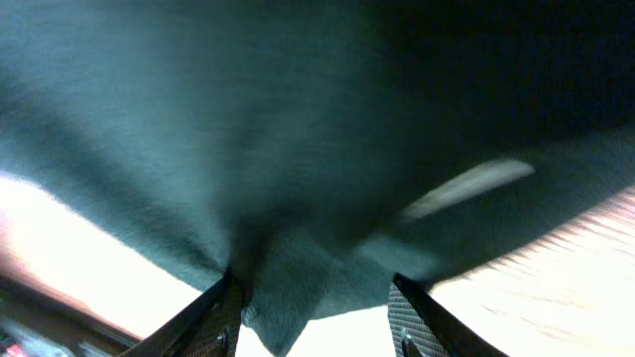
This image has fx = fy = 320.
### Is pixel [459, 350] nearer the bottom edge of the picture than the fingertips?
yes

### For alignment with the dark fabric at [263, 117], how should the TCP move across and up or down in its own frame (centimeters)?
left 1.6 / up 4.6

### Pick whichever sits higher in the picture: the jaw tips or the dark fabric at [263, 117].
the dark fabric at [263, 117]

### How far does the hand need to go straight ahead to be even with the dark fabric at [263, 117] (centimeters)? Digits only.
2.8

